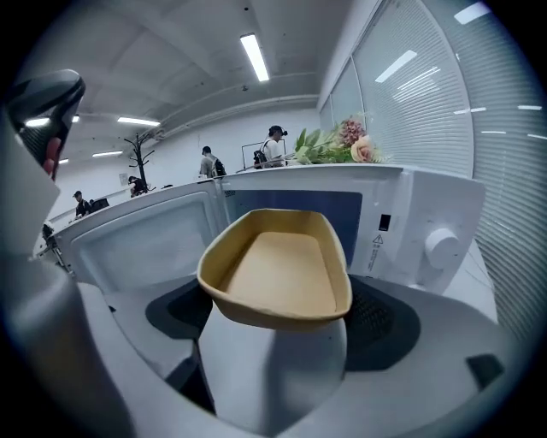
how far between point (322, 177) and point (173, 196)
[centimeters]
28.9 cm

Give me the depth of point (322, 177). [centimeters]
17.0 cm

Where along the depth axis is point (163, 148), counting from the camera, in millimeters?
4032 mm

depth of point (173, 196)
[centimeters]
23.1 cm

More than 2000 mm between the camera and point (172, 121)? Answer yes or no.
yes

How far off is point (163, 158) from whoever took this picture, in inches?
163.7 in

